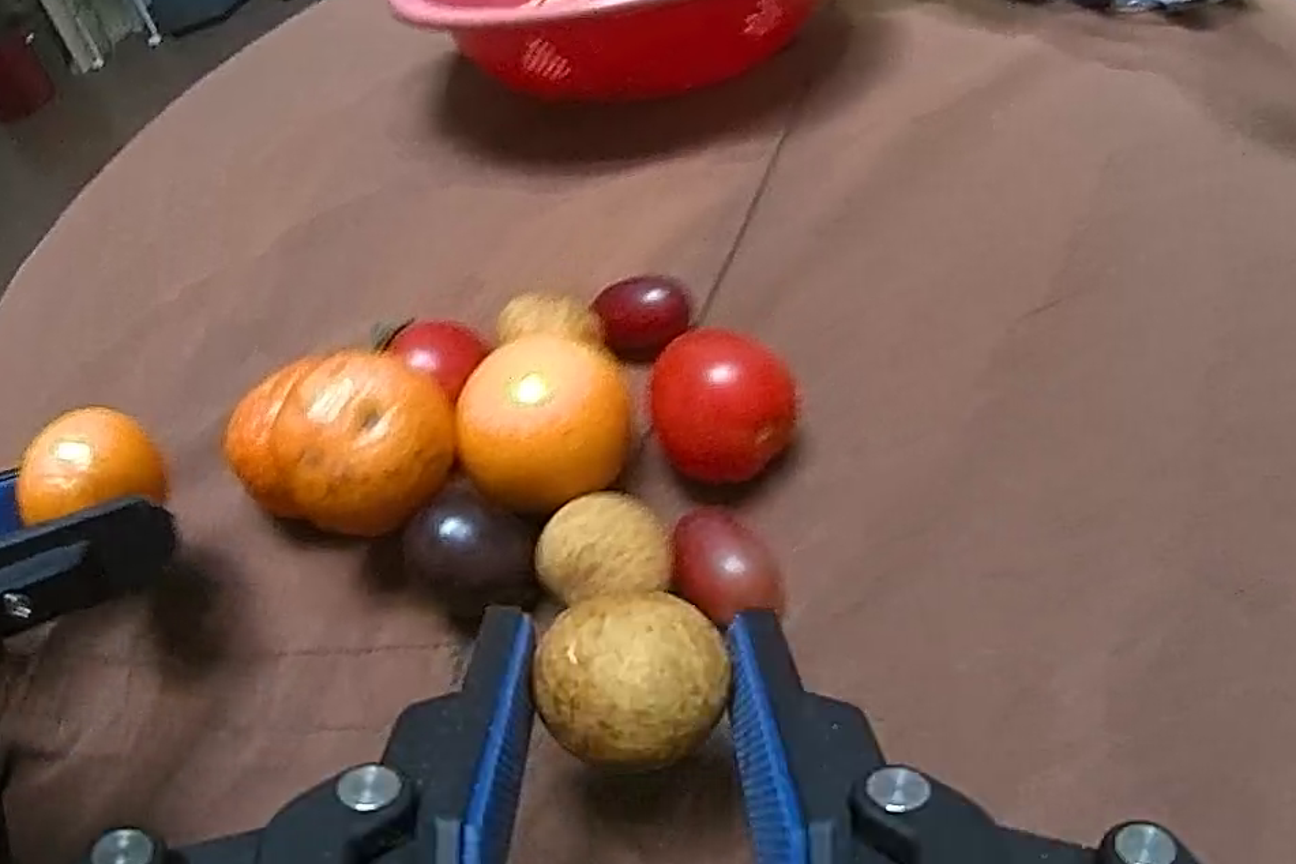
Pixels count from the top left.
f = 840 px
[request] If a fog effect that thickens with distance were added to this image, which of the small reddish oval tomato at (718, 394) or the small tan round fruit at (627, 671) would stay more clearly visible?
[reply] the small tan round fruit
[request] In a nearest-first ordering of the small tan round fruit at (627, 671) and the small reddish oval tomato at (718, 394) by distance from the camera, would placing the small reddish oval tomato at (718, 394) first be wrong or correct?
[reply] wrong
